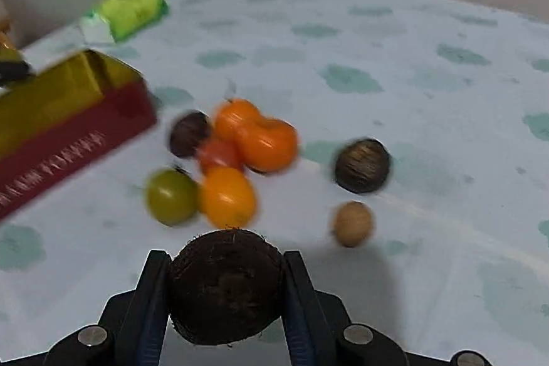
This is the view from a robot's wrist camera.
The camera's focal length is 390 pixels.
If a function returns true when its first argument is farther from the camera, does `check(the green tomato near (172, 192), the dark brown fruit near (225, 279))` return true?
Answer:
yes
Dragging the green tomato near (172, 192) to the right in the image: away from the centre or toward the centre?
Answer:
toward the centre
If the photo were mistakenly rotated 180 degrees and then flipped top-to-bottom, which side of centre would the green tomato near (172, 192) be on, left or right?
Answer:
right
